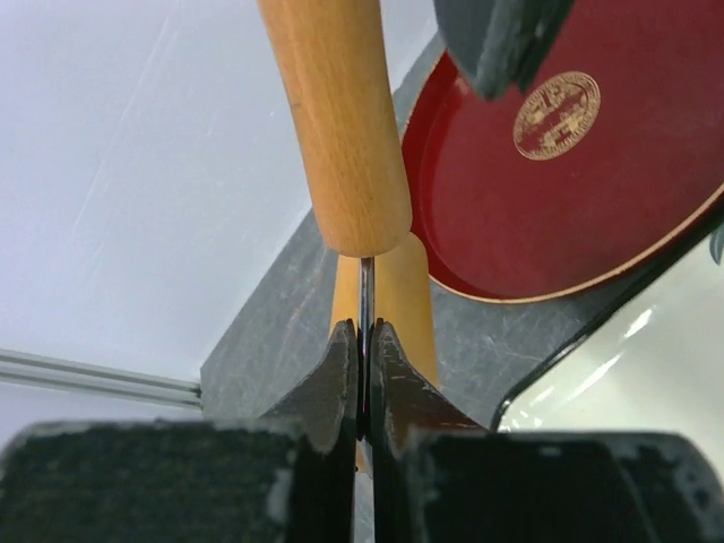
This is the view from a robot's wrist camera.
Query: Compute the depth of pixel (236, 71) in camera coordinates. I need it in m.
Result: 0.519
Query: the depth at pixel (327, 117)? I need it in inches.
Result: 4.5
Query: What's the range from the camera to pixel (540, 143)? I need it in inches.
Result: 14.4
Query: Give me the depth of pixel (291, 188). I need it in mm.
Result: 622
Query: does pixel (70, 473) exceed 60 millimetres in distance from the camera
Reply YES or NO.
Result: NO
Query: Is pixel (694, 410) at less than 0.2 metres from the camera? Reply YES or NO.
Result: NO
